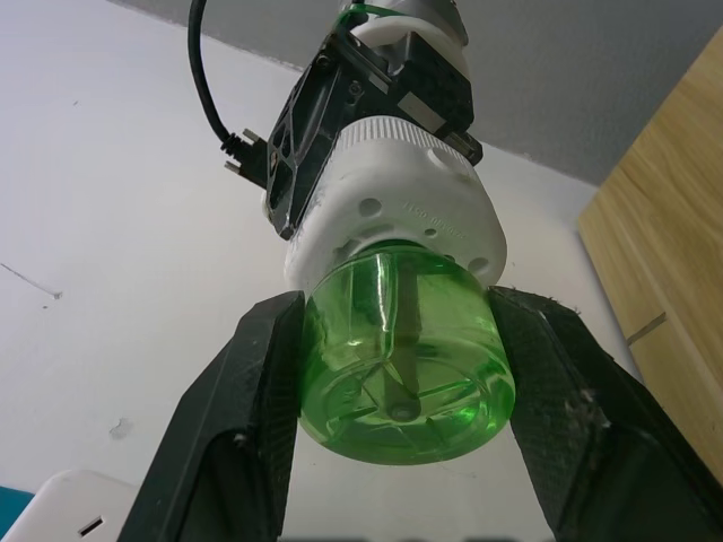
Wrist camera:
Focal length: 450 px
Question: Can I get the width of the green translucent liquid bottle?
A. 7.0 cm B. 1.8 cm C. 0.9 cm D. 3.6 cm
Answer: D. 3.6 cm

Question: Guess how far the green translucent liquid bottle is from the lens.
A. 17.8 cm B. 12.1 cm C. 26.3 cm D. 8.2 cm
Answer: D. 8.2 cm

